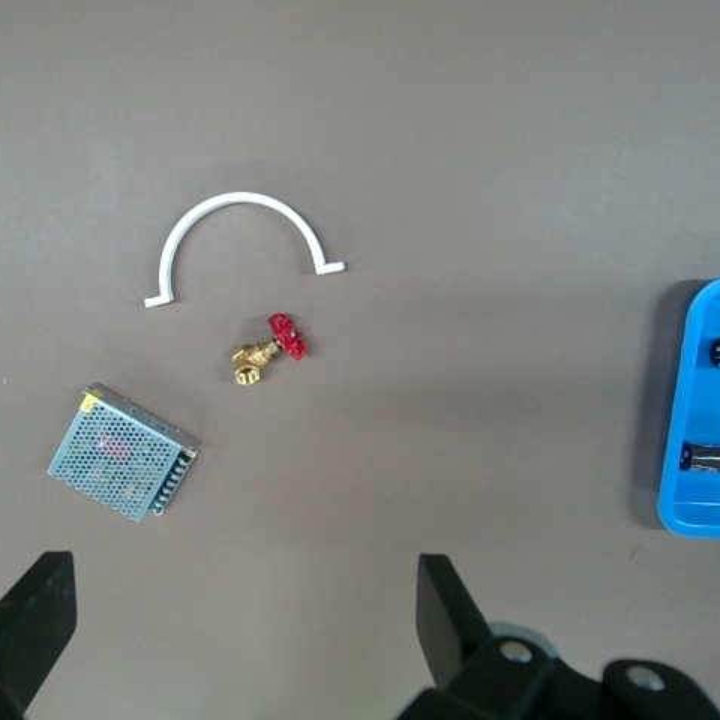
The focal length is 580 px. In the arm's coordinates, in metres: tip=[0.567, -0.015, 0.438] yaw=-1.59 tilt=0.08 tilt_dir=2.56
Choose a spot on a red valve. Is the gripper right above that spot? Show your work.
Red valve: at (288, 338)
Where the gripper would land: (290, 360)
Error right in the image ≈ 0.000 m
Error up in the image ≈ 0.028 m
Image right, in the arm's axes = (cos(yaw), sin(yaw)) = (cos(-1.59), sin(-1.59)) = (-0.019, -1.000)
Image up, in the arm's axes = (-sin(yaw), cos(yaw)) = (1.000, -0.019)
Move = error right × image right + error up × image up = 0.000 × (-0.019, -1.000) + 0.028 × (1.000, -0.019) = (0.028, -0.001) m
Target = tip + move = (0.567, -0.015) + (0.028, -0.001) = (0.595, -0.016) m
Distance to move = √(0.028² + (-0.001)²) = 0.028 m
Lined up (within 0.02 m)? 0.028 ≥ 0.02, so no
